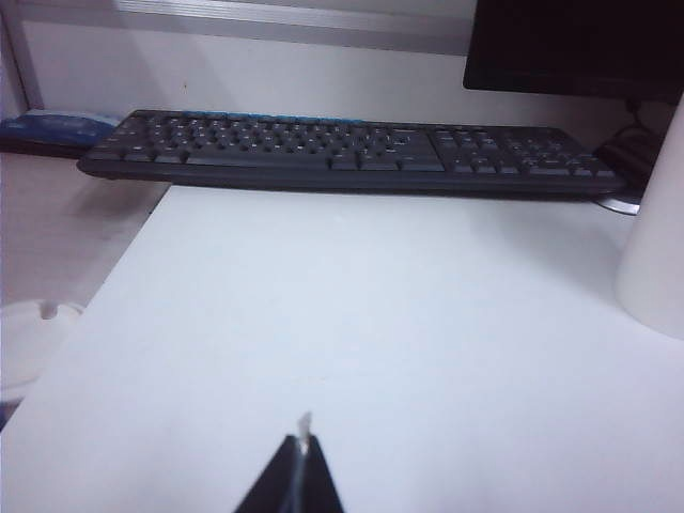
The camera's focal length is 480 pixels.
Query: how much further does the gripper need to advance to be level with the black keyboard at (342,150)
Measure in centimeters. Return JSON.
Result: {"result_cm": 34.3}
